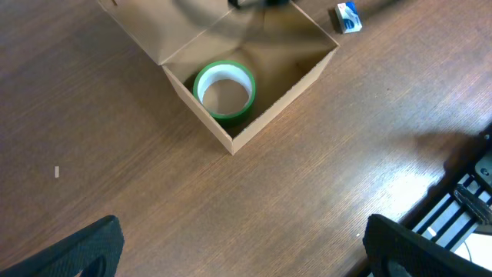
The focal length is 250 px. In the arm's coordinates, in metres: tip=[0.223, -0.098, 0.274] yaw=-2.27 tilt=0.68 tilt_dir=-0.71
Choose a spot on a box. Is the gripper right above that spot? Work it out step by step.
Box: pixel (192, 33)
Spot straight below the gripper: (242, 204)
Gap right in the picture ≈ -0.069 m
Gap up in the picture ≈ 0.216 m
Picture right, in the arm's axes = (cos(yaw), sin(yaw)) = (cos(-2.27), sin(-2.27)) = (-0.644, -0.765)
Picture up, in the arm's axes = (-sin(yaw), cos(yaw)) = (0.765, -0.644)
Move = gap right × picture right + gap up × picture up = -0.069 × (-0.644, -0.765) + 0.216 × (0.765, -0.644) = (0.210, -0.086) m
New position = tip + move = (0.223, -0.098) + (0.210, -0.086) = (0.433, -0.184) m
Length of the move = √(0.210² + (-0.086)²) = 0.227 m
Lined up (within 0.02 m)? 0.227 ≥ 0.02, so no
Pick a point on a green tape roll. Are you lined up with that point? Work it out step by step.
Green tape roll: pixel (223, 69)
Spot straight below the gripper: (242, 204)
Gap right in the picture ≈ -0.034 m
Gap up in the picture ≈ 0.204 m
Picture right, in the arm's axes = (cos(yaw), sin(yaw)) = (cos(-2.27), sin(-2.27)) = (-0.644, -0.765)
Picture up, in the arm's axes = (-sin(yaw), cos(yaw)) = (0.765, -0.644)
Move = gap right × picture right + gap up × picture up = -0.034 × (-0.644, -0.765) + 0.204 × (0.765, -0.644) = (0.178, -0.105) m
New position = tip + move = (0.223, -0.098) + (0.178, -0.105) = (0.401, -0.203) m
Length of the move = √(0.178² + (-0.105)²) = 0.207 m
Lined up (within 0.02 m)? 0.207 ≥ 0.02, so no
